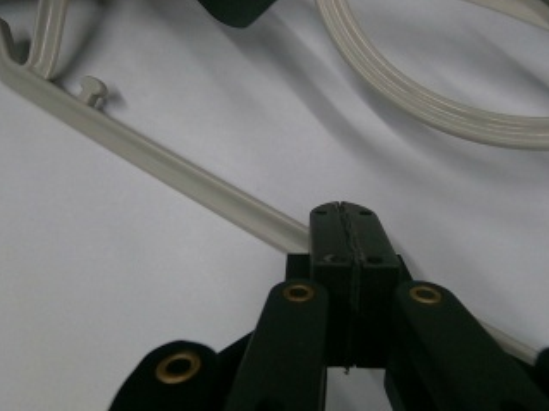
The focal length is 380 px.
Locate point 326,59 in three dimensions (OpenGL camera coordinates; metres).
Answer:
(0.022, 0.062, -0.157)

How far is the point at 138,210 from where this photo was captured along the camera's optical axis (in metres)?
0.121

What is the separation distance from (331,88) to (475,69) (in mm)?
60

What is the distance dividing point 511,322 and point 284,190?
0.267ft

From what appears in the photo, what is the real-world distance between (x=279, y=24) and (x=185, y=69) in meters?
0.047

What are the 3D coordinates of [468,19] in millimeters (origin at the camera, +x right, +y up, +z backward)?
(86, 82, -158)

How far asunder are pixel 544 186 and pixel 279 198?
0.298 ft

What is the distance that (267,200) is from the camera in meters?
0.121

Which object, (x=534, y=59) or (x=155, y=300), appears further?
(x=534, y=59)

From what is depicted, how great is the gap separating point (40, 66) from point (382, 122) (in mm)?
147

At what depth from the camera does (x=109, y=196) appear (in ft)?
0.415

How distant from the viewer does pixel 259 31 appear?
0.551ft

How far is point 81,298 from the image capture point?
10.4 cm

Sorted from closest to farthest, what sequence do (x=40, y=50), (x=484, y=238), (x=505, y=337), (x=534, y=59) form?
(x=505, y=337)
(x=484, y=238)
(x=534, y=59)
(x=40, y=50)

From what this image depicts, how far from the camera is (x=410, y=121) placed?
0.454ft

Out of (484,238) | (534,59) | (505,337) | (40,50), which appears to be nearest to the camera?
(505,337)

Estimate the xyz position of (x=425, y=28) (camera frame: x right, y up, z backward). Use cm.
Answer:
(6.7, 7.8, -15.9)

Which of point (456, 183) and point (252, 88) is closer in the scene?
point (456, 183)

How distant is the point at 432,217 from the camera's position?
0.121 m

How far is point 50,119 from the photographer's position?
0.511 ft

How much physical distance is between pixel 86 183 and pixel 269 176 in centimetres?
6.6

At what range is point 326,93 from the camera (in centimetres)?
14.9

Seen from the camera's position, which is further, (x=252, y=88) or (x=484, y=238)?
(x=252, y=88)
